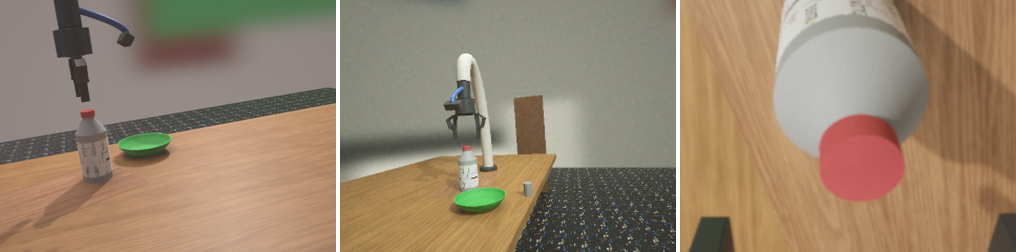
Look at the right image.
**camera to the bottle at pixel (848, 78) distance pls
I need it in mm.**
about 174 mm

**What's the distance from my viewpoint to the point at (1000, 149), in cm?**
about 36.1 cm

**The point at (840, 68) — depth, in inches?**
about 6.9 in

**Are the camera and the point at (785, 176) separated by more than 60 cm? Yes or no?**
no

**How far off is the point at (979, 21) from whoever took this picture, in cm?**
about 30.3 cm

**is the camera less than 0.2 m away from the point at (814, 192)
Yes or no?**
no

